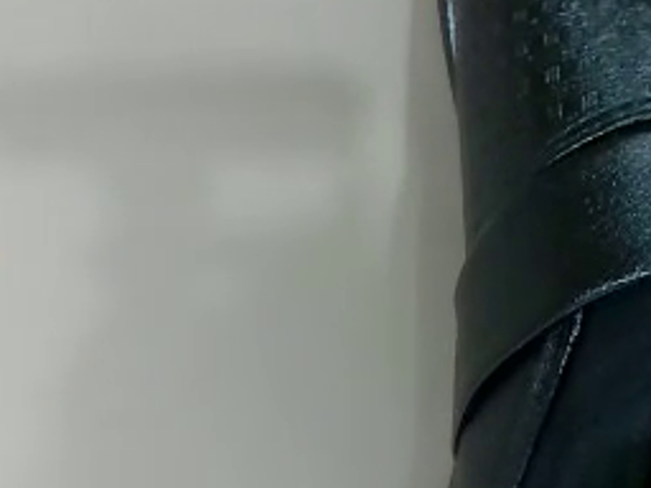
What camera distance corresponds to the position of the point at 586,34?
0.464 ft

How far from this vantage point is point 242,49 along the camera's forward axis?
19.4 cm

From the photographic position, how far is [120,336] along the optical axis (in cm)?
20.2

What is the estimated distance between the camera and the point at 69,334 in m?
0.201

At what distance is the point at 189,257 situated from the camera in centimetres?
20.0

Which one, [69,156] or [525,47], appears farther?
[69,156]

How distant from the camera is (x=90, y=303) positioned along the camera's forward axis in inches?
7.88

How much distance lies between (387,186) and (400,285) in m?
0.022

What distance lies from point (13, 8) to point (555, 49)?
4.53 inches

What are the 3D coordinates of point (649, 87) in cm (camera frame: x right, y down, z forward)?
(4.9, -2.5, 13.5)

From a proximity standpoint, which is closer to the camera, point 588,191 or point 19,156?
point 588,191

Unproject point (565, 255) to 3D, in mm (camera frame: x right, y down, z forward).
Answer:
(34, 1, 128)

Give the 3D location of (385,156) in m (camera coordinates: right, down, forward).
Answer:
(0.013, -0.019, 0.200)

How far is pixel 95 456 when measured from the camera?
0.674 feet

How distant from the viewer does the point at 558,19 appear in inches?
5.70

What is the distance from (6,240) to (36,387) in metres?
0.035

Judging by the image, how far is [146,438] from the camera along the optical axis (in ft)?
0.675

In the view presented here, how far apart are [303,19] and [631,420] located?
11.5 cm

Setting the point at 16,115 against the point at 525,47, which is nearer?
the point at 525,47

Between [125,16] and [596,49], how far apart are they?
0.331ft

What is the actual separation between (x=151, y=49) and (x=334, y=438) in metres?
0.097
